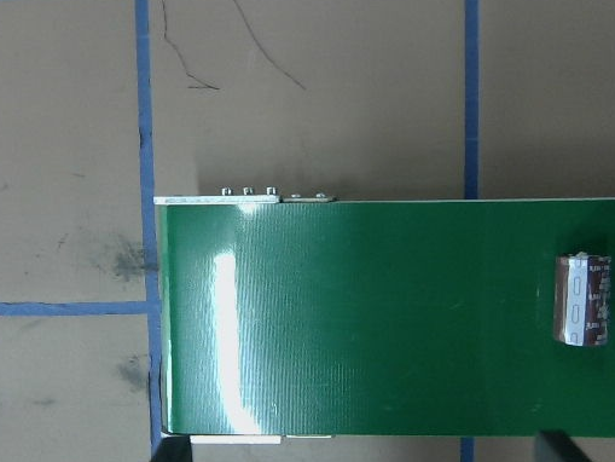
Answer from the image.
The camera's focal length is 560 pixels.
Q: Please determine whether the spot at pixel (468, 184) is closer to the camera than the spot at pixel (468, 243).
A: Nope.
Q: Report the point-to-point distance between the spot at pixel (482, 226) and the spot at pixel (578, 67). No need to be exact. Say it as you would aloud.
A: Fifteen centimetres.
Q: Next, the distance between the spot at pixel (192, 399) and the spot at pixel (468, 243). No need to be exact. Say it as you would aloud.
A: Twenty centimetres.
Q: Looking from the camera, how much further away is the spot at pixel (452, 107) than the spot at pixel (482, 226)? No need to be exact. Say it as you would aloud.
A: Six centimetres.
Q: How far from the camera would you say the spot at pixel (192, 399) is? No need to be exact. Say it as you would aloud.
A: Thirty-six centimetres.
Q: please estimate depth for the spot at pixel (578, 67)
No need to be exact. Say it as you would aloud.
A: Forty centimetres.
